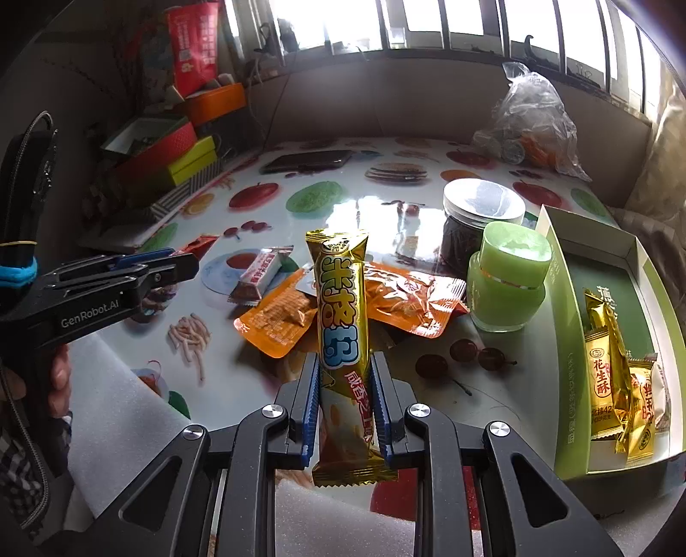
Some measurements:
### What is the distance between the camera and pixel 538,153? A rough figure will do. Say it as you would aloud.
Three hundred thirty-five millimetres.

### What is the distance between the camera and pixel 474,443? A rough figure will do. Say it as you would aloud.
Sixty-four millimetres.

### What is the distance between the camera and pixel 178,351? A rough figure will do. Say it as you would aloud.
One hundred ninety-five millimetres.

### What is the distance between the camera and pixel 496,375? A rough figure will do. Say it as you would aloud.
One hundred forty-three millimetres.

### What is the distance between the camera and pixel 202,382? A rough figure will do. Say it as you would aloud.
One hundred seventy-two millimetres.

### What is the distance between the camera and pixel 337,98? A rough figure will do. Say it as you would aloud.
Five hundred fourteen millimetres.

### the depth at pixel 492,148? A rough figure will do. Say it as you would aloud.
Three hundred eighty-three millimetres.

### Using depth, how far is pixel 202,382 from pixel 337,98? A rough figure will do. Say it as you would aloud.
Six hundred forty-two millimetres.

